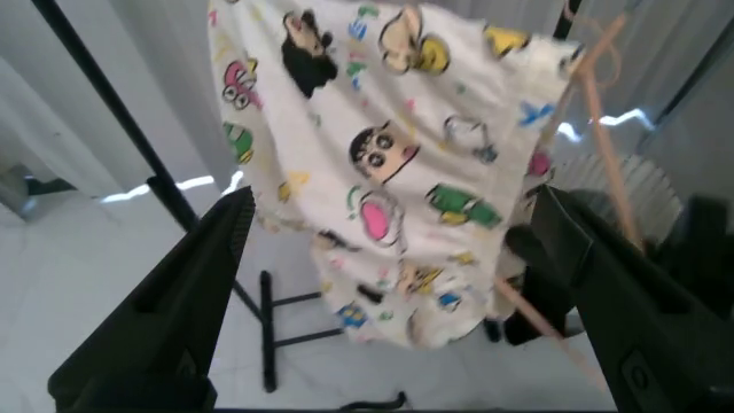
**Question:** Camera distance of the surface at (641, 147), in meters?
**Answer:** ~1.60 metres

**Question:** If you stretched a string from the surface at (299, 251) straight to the surface at (85, 259), how long would it be, in meters?
**Answer:** ~0.83 metres

**Question:** Is the surface at (95, 250) in excess of 2 metres from the lens? True or false?
**Answer:** False

**Question:** what depth is the surface at (215, 155) at
Give it in meters.
**Answer:** ~1.53 metres

**Question:** From where this photo was taken, how far away is the surface at (687, 72), in meters?
**Answer:** ~1.52 metres

**Question:** How far would I have to move to get from the surface at (95, 250) to the surface at (687, 72) in a straight line, in meters?
**Answer:** ~2.49 metres

**Question:** How far does the surface at (299, 251) lie from the point of view of this shot, in meters?
**Answer:** ~1.40 metres

